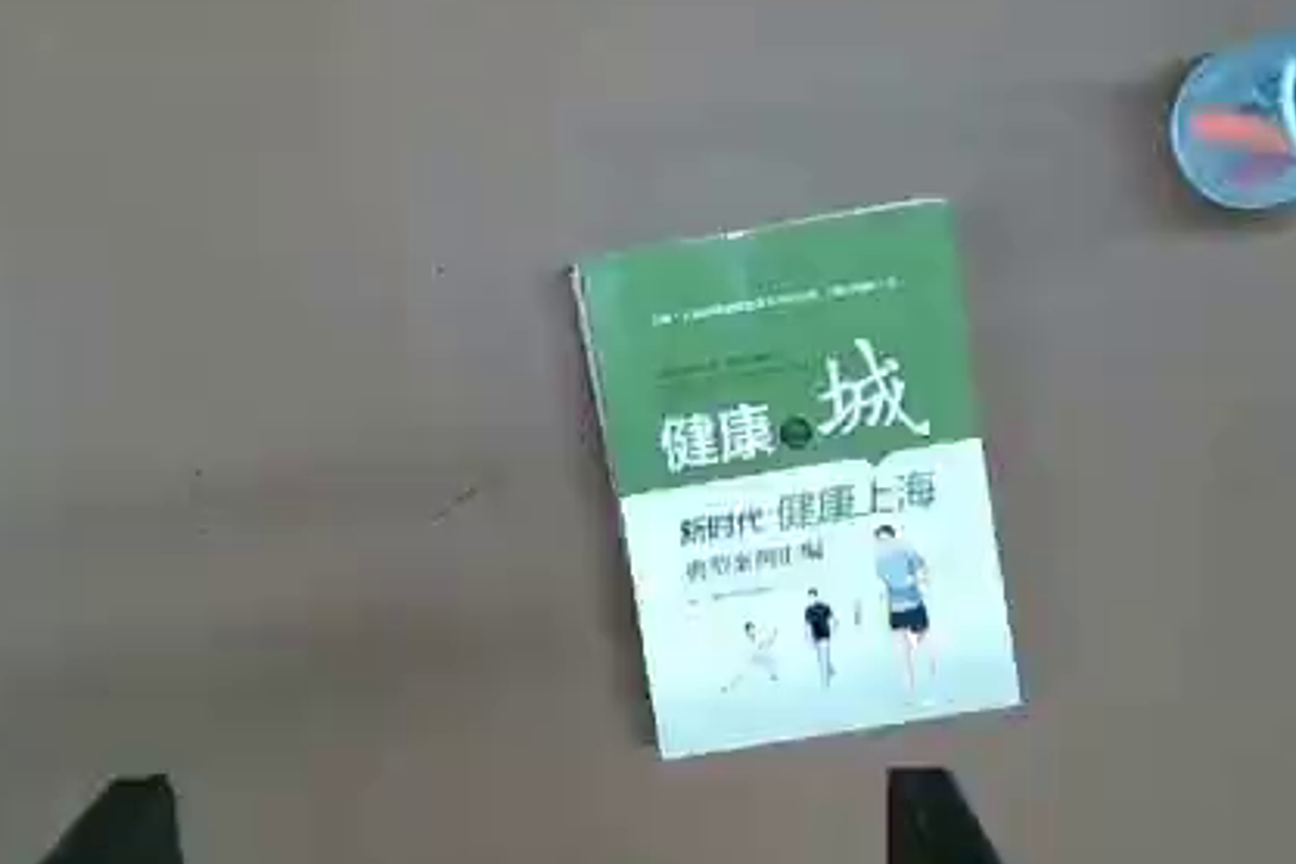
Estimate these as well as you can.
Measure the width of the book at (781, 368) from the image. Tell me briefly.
The book at (781, 368): about 0.172 meters.

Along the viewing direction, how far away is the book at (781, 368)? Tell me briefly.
Somewhere near 0.558 meters.

